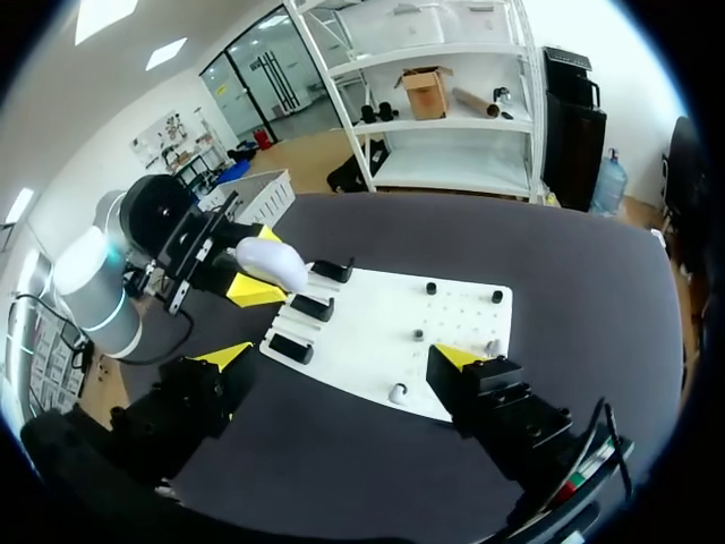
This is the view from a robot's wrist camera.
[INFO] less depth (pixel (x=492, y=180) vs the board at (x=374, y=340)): board at (x=374, y=340)
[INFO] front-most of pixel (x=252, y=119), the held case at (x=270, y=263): held case at (x=270, y=263)
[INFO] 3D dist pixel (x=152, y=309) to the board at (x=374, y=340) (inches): 24.9
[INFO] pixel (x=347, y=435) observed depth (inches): 8.0
